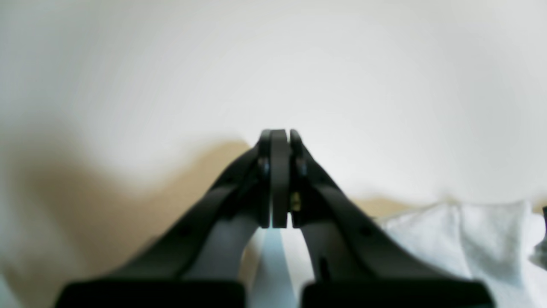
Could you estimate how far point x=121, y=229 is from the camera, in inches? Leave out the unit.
5.2

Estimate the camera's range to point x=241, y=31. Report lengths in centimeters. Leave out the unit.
17.0

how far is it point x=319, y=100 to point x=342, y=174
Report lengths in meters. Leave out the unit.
0.053

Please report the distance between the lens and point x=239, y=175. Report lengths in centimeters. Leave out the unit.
8.8

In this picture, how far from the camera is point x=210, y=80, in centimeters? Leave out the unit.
15.9

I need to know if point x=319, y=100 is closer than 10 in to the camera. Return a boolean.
True

